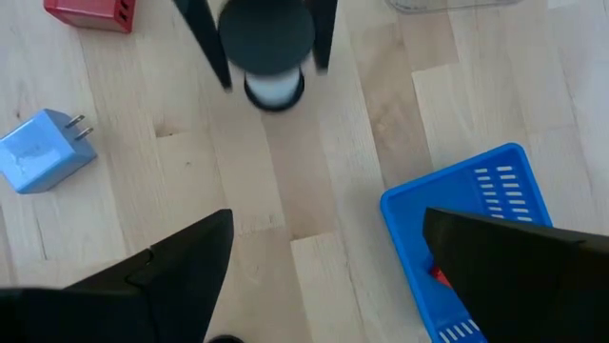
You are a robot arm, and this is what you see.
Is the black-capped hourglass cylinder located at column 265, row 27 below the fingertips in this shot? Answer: No.
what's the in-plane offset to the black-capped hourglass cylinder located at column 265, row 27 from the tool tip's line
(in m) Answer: Translate 0.029 m to the left and 0.068 m up.
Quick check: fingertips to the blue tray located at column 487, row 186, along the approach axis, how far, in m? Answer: About 0.149 m along the axis.
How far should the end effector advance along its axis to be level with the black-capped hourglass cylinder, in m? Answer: About 0.066 m along the axis.
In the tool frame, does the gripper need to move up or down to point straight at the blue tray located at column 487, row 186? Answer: For pointing at the blue tray located at column 487, row 186, the required vertical shift in the end effector's frame is down.
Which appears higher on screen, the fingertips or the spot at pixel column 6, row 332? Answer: In the camera image, the fingertips appear higher than the spot at pixel column 6, row 332.
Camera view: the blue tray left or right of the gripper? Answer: From what I can see, right.
